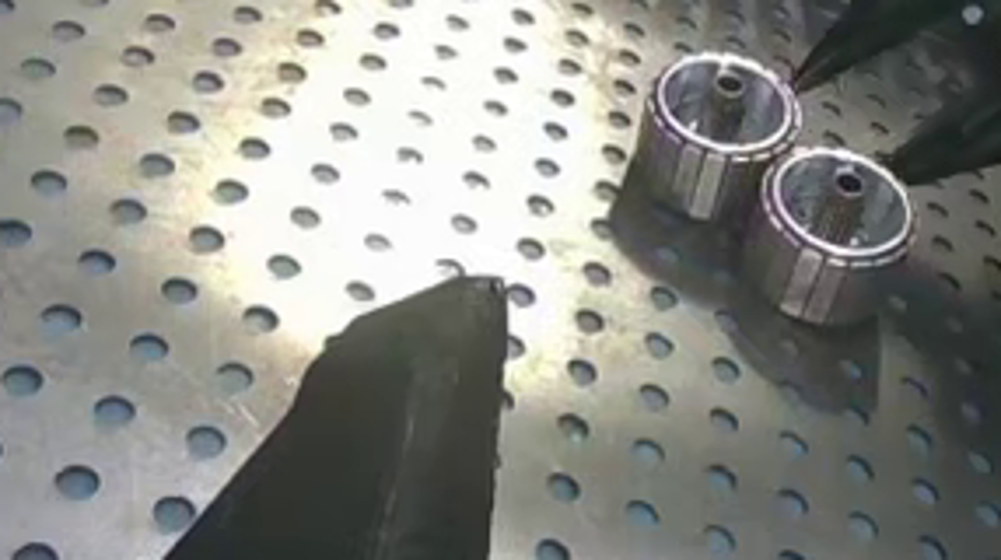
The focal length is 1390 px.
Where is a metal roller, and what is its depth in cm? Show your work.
Location: (831, 225)
Opposite edges: (801, 317), (856, 154)
Apparent size = √((856 - 801)² + (317 - 154)²) = 172 px
Actual size ≈ 4.0 cm
Depth = focal length × actual size / apparent size = 1390 × 4.0 / 172 = 32.3 cm
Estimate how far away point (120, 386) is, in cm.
22.3
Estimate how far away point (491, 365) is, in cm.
10.1
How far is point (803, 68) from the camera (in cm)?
38.2
